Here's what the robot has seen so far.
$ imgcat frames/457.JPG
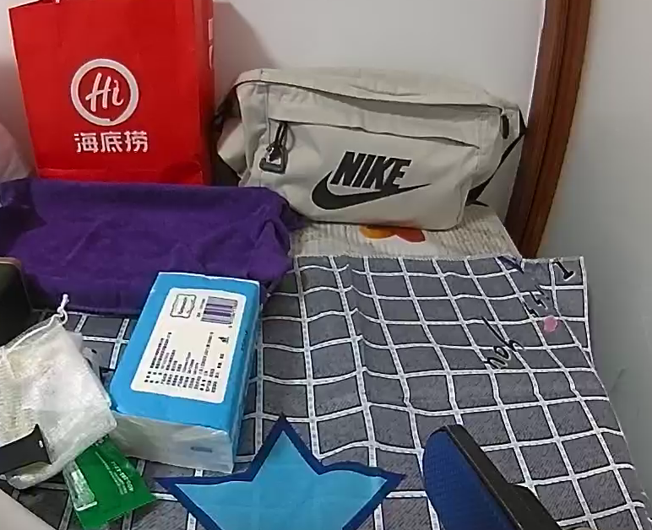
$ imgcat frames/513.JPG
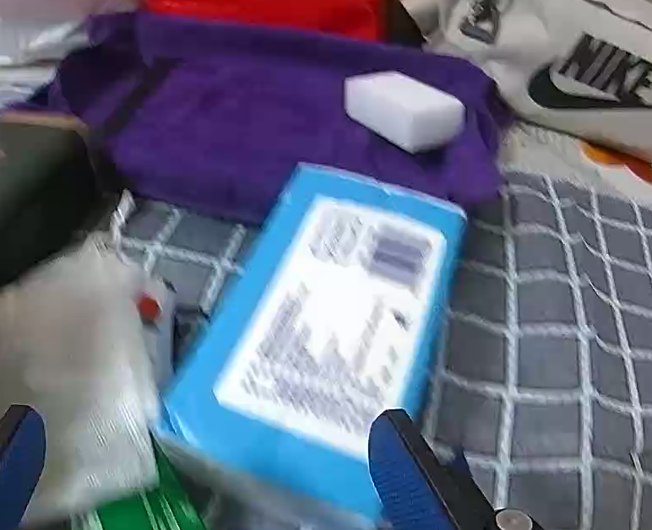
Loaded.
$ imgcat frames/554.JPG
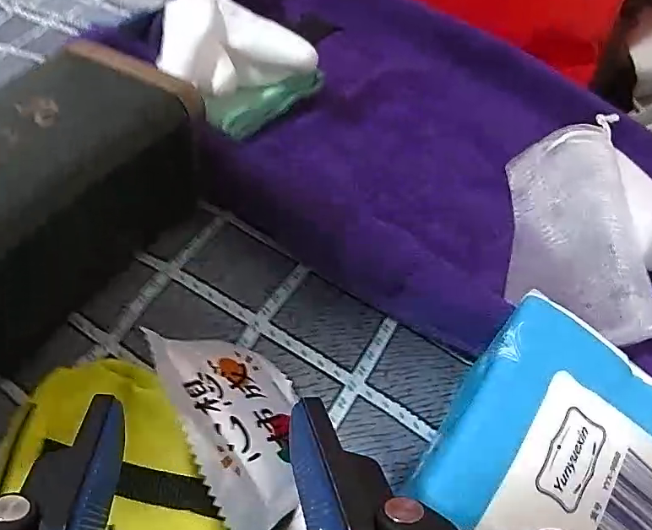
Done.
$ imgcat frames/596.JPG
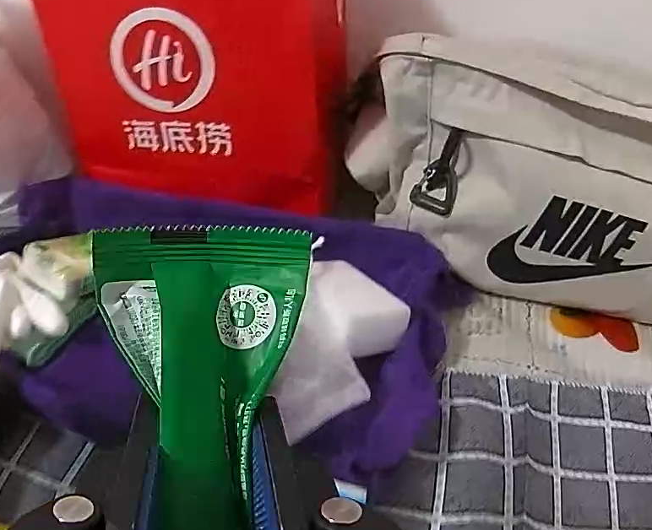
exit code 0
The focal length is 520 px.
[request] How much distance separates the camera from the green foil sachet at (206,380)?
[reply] 10.4cm
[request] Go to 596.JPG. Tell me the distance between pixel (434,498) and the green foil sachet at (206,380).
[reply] 21.6cm
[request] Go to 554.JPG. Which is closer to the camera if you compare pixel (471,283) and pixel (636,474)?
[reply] Pixel (636,474)
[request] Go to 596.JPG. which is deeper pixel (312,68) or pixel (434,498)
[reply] Pixel (312,68)
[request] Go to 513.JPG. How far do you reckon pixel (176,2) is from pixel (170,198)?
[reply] 25.0cm
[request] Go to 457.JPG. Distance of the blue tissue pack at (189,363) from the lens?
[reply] 35.1cm
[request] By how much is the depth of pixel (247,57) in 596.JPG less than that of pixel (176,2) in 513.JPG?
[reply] 10.3cm
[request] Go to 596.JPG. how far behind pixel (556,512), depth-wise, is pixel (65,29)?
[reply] 7.9cm
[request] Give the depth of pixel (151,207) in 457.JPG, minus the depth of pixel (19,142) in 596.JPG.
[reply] 21.3cm
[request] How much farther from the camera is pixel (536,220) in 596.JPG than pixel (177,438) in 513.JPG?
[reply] 17.3cm
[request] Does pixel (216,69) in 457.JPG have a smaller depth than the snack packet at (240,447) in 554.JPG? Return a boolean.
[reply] False
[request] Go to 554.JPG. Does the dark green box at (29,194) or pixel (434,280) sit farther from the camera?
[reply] Pixel (434,280)
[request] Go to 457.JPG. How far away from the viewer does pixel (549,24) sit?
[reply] 65.6cm
